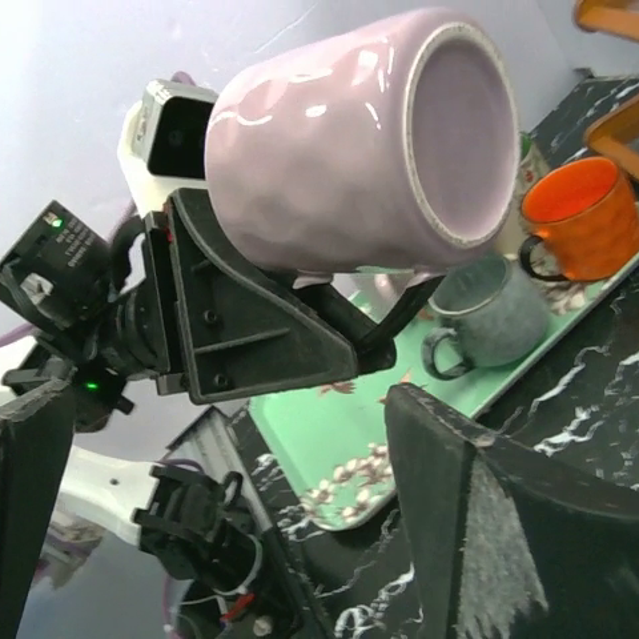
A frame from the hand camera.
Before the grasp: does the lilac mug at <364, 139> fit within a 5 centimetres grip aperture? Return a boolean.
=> false
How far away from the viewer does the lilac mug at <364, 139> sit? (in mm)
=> It's 167 millimetres away.
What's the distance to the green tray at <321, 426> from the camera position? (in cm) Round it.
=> 67 centimetres from the camera.
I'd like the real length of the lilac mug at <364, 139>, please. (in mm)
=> 111 millimetres end to end.
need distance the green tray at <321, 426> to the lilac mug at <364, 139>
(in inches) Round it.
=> Close to 21 inches.
